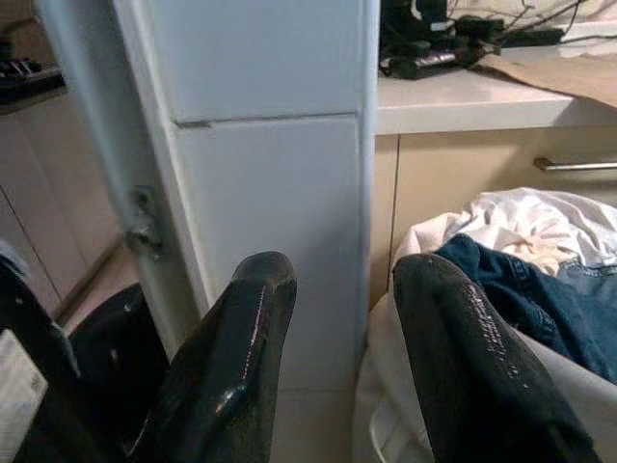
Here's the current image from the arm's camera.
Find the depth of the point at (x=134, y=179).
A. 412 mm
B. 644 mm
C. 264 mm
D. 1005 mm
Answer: C
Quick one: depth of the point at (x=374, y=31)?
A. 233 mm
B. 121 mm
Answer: A
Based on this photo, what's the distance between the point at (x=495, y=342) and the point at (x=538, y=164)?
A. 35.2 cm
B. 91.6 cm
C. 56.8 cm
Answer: C
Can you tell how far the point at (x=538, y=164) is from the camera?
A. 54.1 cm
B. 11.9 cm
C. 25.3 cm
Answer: A
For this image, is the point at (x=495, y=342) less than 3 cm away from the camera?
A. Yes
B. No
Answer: B
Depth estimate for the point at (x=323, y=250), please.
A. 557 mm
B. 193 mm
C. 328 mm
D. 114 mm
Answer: C
